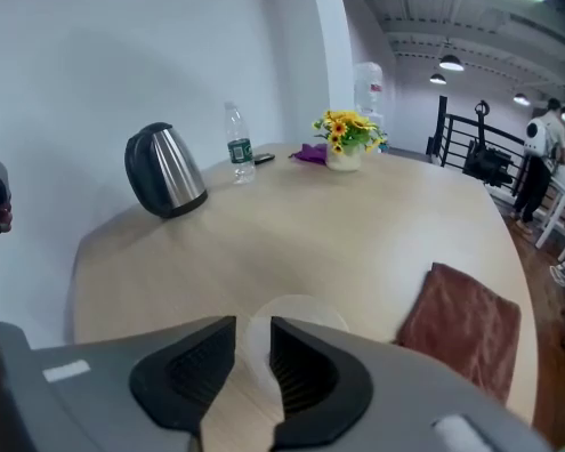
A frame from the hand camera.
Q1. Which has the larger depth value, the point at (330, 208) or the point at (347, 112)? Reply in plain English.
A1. Between the point at (330, 208) and the point at (347, 112), the more distant from the lens is the point at (347, 112).

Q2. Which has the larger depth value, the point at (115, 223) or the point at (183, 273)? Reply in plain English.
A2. Between the point at (115, 223) and the point at (183, 273), the more distant from the lens is the point at (115, 223).

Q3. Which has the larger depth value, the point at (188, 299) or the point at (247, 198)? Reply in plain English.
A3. Between the point at (188, 299) and the point at (247, 198), the more distant from the lens is the point at (247, 198).

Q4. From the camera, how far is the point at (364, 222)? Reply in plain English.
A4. The image puts the point at (364, 222) at a depth of 306 mm.

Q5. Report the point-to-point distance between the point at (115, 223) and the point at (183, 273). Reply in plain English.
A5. As the crow flies, the point at (115, 223) to the point at (183, 273) is 418 mm.

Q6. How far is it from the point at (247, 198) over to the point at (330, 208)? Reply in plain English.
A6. The real-world distance between the point at (247, 198) and the point at (330, 208) is approximately 200 mm.

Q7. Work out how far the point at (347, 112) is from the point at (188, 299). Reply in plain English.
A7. Measured point to point, the point at (347, 112) and the point at (188, 299) are 559 mm apart.

